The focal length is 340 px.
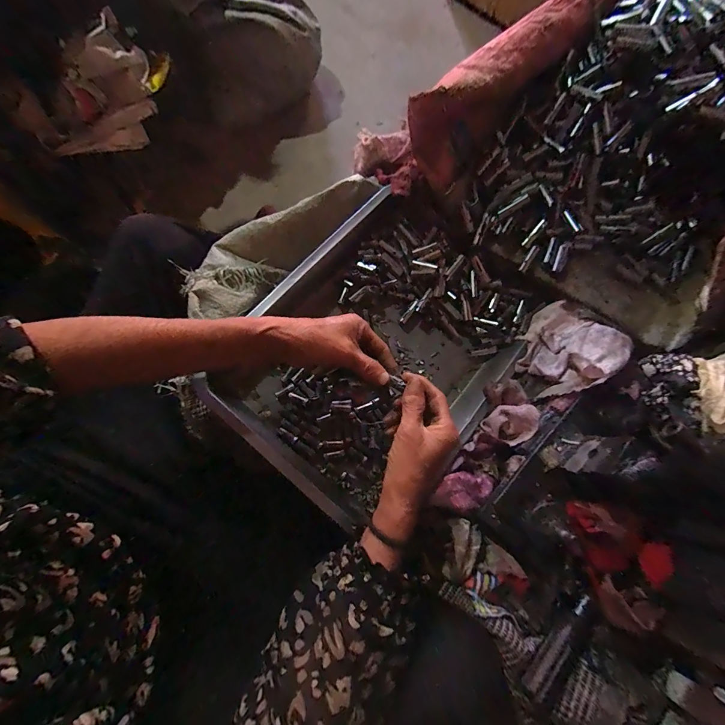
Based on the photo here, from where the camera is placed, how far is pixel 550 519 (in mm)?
335

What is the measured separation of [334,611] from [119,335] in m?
0.295

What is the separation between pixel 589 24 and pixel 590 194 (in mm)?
194

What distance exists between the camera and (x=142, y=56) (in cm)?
73.1

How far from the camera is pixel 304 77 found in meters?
0.971

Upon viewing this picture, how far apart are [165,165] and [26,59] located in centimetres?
28.4

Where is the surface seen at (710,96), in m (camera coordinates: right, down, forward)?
(0.357, -0.272, 0.345)

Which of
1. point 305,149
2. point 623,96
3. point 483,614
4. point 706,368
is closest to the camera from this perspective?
point 706,368

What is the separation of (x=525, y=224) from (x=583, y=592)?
403mm

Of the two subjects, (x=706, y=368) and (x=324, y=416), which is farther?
(x=324, y=416)

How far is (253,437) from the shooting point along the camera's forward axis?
1.192 feet

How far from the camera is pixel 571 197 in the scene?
41.1 centimetres

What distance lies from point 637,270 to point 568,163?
0.155 meters

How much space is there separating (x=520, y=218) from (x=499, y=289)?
0.280ft

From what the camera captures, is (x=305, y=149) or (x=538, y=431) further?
(x=305, y=149)

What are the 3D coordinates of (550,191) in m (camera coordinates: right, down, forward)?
(0.228, -0.207, 0.407)

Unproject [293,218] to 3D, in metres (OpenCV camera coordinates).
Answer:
(-0.094, -0.195, 0.454)

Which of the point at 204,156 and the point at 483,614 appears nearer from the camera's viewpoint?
the point at 483,614

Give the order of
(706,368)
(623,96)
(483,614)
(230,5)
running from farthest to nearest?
(230,5)
(623,96)
(483,614)
(706,368)

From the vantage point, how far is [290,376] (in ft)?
1.347

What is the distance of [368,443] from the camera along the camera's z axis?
1.325ft

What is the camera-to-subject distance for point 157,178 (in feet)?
2.981

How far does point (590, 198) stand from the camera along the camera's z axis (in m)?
0.414
